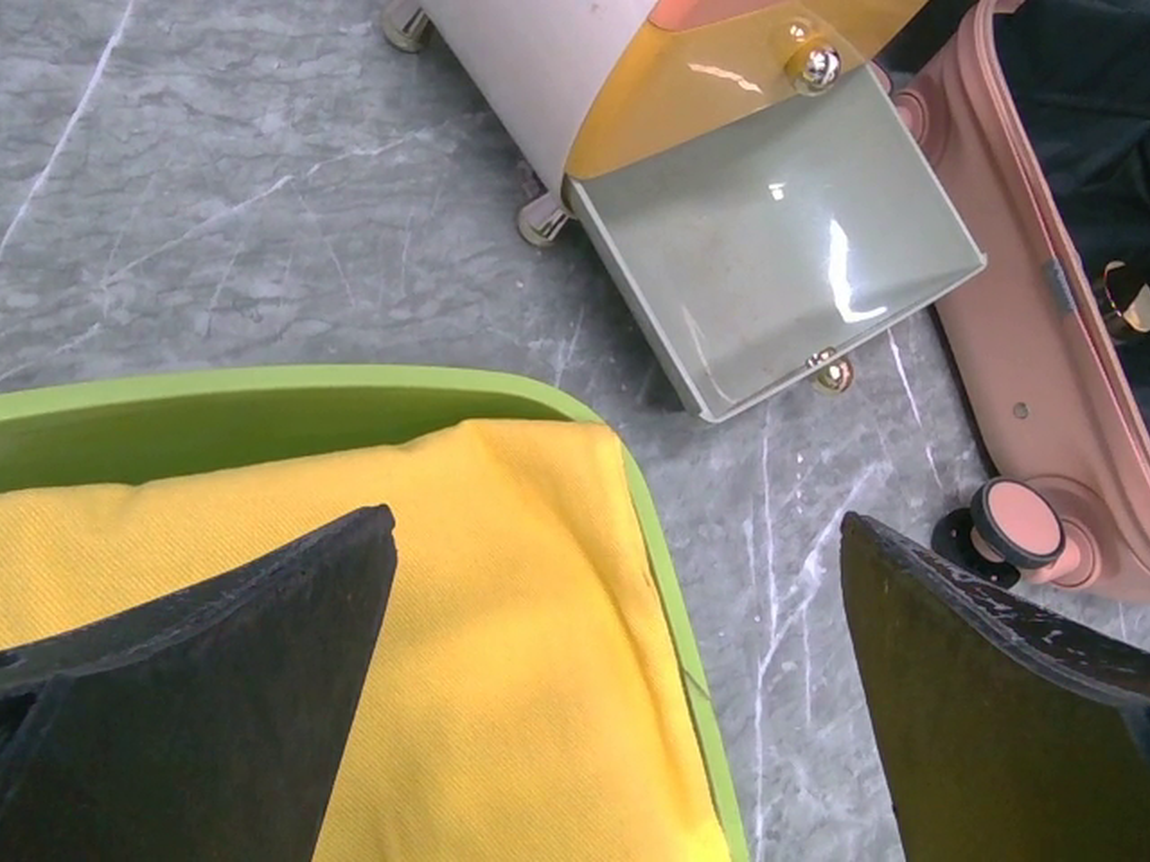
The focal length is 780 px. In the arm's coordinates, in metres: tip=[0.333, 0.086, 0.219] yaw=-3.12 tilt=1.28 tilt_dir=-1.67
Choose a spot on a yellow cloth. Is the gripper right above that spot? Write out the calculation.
Yellow cloth: pixel (521, 749)
Going straight down, the gripper lands at: (472, 612)
Offset right in the picture: about 0.019 m
Offset up in the picture: about -0.042 m
Picture right, in the arm's axes = (cos(yaw), sin(yaw)) = (cos(-3.12), sin(-3.12)) = (-1.000, -0.022)
Picture up, in the arm's axes = (-sin(yaw), cos(yaw)) = (0.022, -1.000)
Move = offset right * picture right + offset up * picture up = 0.019 * (-1.000, -0.022) + (-0.042) * (0.022, -1.000) = (-0.020, 0.042) m
Goal = tip + move = (0.333, 0.086) + (-0.020, 0.042) = (0.313, 0.128) m
Distance to move = sqrt((-0.020)^2 + 0.042^2) = 0.047 m
Lined up (within 0.02 m)? 0.047 >= 0.02, so no
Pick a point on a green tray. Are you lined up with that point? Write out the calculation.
Green tray: pixel (135, 430)
Going straight down, the gripper lands at: (472, 612)
Offset right in the picture: about -0.110 m
Offset up in the picture: about 0.048 m
Picture right, in the arm's axes = (cos(yaw), sin(yaw)) = (cos(-3.12), sin(-3.12)) = (-1.000, -0.022)
Picture up, in the arm's axes = (-sin(yaw), cos(yaw)) = (0.022, -1.000)
Move = offset right * picture right + offset up * picture up = -0.110 * (-1.000, -0.022) + 0.048 * (0.022, -1.000) = (0.111, -0.046) m
Goal = tip + move = (0.333, 0.086) + (0.111, -0.046) = (0.444, 0.040) m
Distance to move = sqrt(0.111^2 + (-0.046)^2) = 0.120 m
Lined up (within 0.02 m)? 0.120 >= 0.02, so no
